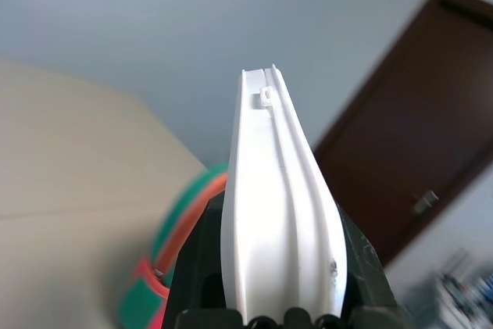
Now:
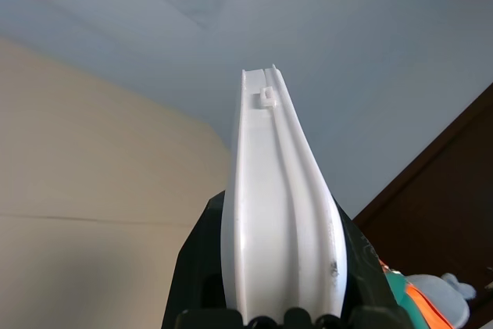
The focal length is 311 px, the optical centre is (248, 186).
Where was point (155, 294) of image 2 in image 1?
[84, 275]
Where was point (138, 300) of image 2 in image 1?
[65, 285]
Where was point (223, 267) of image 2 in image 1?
on the gripper
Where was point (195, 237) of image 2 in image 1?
on the gripper
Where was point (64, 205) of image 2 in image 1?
out of view
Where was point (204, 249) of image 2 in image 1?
on the gripper
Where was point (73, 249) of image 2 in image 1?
out of view
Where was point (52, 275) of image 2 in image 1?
out of view
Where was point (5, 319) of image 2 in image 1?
out of view
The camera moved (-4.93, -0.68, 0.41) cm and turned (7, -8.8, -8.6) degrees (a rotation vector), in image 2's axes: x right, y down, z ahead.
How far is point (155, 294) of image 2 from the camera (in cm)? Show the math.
Same point in image 1: (84, 275)
Lens distortion: small
Without the rotation = (84, 275) rotated by (-7, 8.8, 8.6) degrees = (122, 288)
Parallax in x = 122 − 155 = -33 px
Pixels from centre = 122 − 248 = -126 px
Depth = (focal length × move right − pixels from centre × move ahead) / parallax = (311 × (-4.93) − (-126) × 0.41) / (-33) = (-1533.23 − (-51.66)) / (-33) = -1481.57 / (-33) = 44.9 cm
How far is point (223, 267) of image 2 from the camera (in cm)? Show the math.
Same point in image 1: it moves with the camera, so can't triangulate
Estimated depth ≈ 7.8 cm
